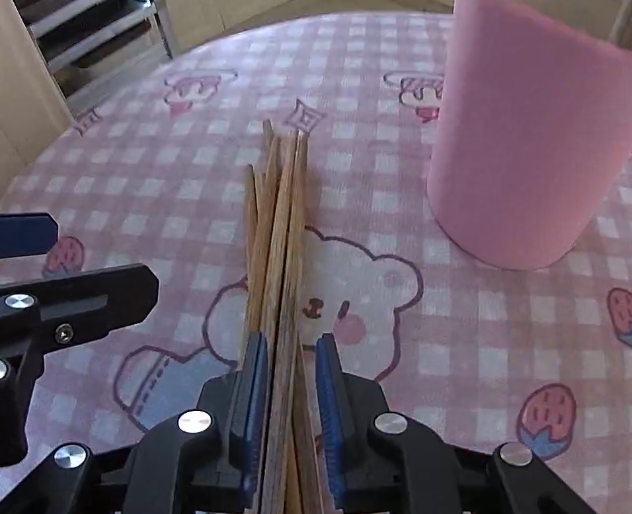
Input: What's the depth to the point at <480, 23>? Tell me briefly.
Output: From where the picture was taken, the point at <480, 23> is about 9.5 cm away.
Input: The point at <473, 288> to the point at <217, 350>, how far? Tell me briefly.
Output: Between the point at <473, 288> and the point at <217, 350>, the distance is 10.4 cm.
Input: At what distance from the camera does the point at <586, 296> appear? Tell me briefly.
Output: In camera coordinates, the point at <586, 296> has a depth of 15.0 cm.
Input: How far is the point at <586, 296> away from the point at <384, 208>? Tell me briefly.
Output: The distance from the point at <586, 296> to the point at <384, 208> is 10.1 cm.
